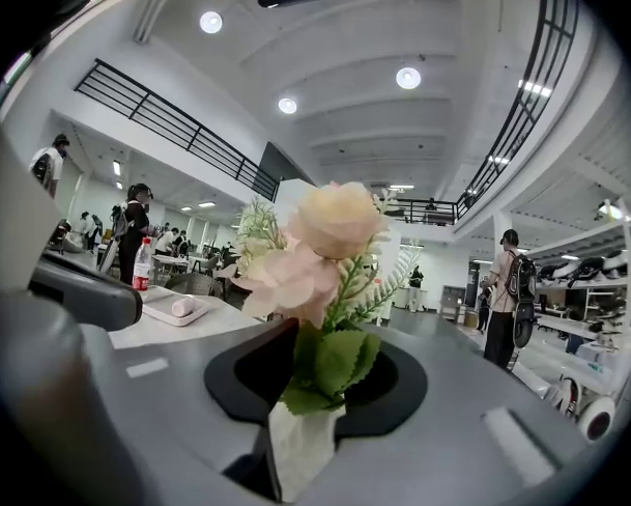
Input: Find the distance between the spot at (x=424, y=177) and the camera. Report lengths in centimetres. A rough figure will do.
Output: 592 cm
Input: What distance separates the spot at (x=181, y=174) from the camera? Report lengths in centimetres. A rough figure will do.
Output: 276 cm
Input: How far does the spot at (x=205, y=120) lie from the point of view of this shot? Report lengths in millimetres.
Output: 2752 mm
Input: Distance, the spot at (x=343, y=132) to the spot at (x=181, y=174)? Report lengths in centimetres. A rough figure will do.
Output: 548 cm
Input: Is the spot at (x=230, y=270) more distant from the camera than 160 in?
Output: no
